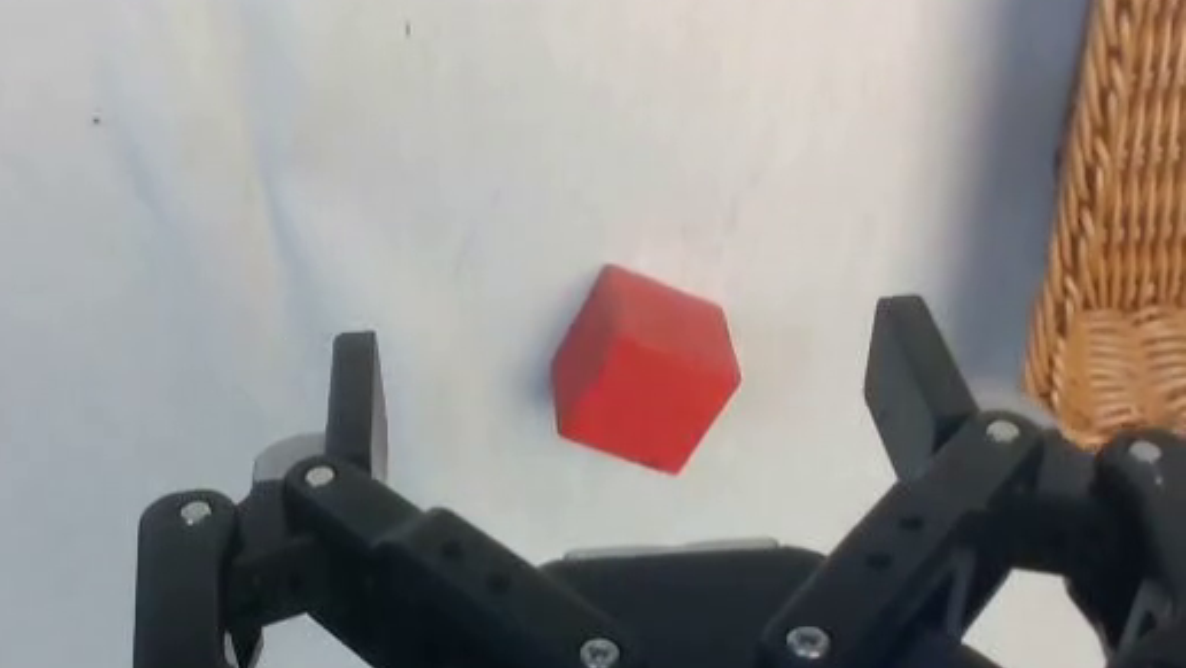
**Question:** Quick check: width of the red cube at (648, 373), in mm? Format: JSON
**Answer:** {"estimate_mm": 66}

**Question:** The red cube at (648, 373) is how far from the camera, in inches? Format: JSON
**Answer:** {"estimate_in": 19}

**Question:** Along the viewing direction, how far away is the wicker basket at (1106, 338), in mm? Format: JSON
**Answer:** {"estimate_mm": 518}

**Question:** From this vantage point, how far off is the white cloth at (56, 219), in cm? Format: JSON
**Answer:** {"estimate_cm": 51}

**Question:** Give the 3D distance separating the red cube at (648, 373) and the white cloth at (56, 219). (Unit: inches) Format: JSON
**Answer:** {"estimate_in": 9}

